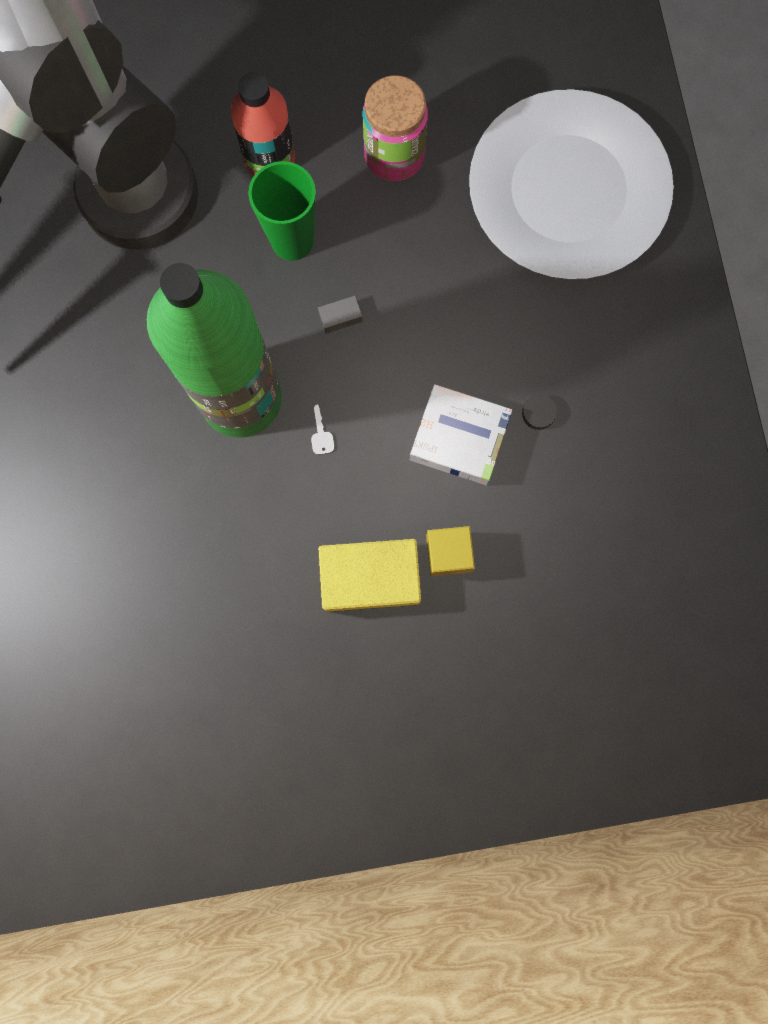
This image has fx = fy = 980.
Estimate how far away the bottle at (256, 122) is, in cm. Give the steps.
Physical size ≈ 5.5 cm
Edges: (235, 128), (287, 114)
Size in pixels = √((287 − 235)² + (128 − 114)²) = 54 px
Depth = focal length × physical size ÷ size in pixels = 980 × 5.5 ÷ 54 = 99.8 cm
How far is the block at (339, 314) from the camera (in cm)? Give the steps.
Physical size ≈ 4.2 cm
Edges: (321, 320), (358, 308)
Size in pixels = √((358 − 321)² + (320 − 308)²) = 39 px
Depth = focal length × physical size ÷ size in pixels = 980 × 4.2 ÷ 39 = 105.5 cm
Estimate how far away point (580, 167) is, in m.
1.083
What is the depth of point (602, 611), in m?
1.005
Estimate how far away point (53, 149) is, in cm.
109.3
